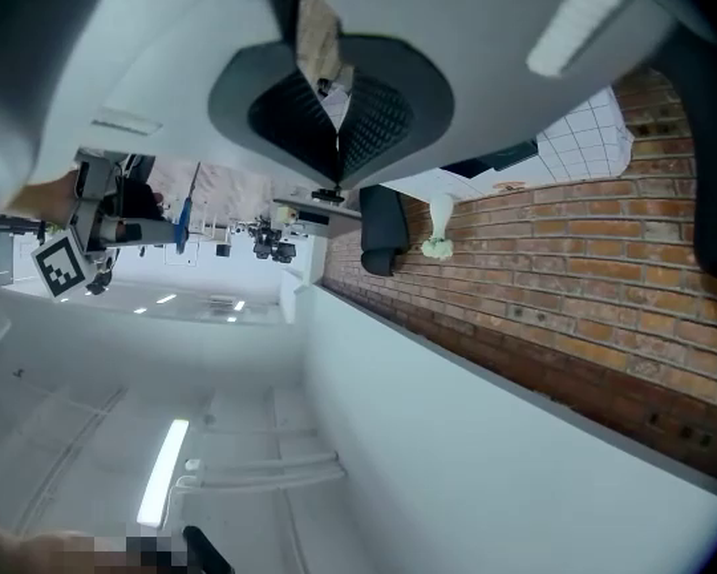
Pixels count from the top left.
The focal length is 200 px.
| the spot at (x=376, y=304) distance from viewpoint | 5 ft. |
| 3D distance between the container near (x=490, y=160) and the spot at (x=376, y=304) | 4 ft. |
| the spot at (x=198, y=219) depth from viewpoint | 15 ft. |
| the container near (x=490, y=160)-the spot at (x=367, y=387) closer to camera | The container near (x=490, y=160). |
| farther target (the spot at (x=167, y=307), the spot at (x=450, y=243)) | The spot at (x=167, y=307). |
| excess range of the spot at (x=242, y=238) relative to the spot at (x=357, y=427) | 12 ft. |
